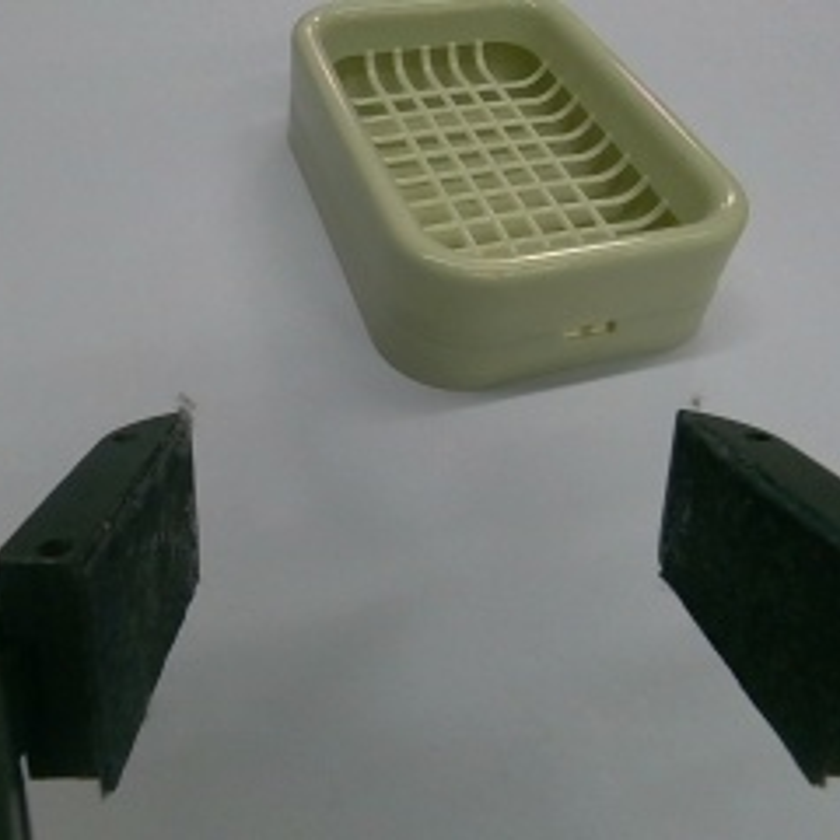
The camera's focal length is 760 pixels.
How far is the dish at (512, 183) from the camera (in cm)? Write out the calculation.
True size ≈ 10.4 cm
Edge pixels: (313, 196), (743, 196)
Apparent size = 743 - 313 = 430 px
Depth = focal length · true size / apparent size = 760 · 10.4 / 430 = 18.4 cm
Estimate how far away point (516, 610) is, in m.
0.141
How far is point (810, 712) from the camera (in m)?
0.074
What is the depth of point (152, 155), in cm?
22.3
